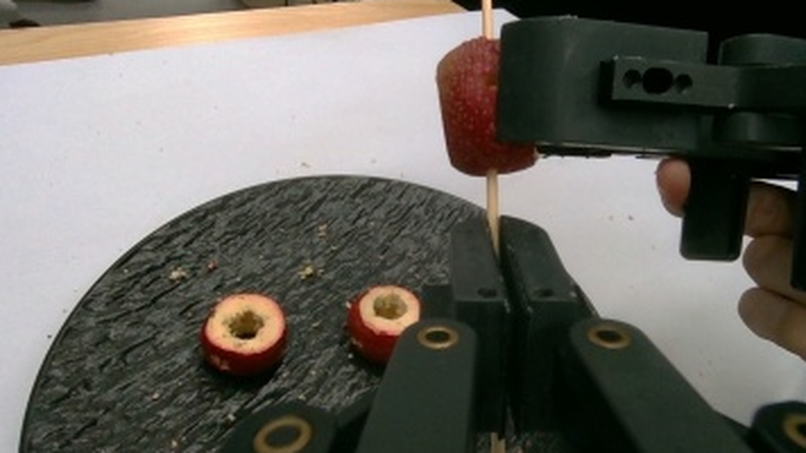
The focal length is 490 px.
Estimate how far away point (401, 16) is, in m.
0.521
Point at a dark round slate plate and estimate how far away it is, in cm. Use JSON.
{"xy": [134, 300], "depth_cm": 18.3}
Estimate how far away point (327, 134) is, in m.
0.317
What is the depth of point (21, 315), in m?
0.189
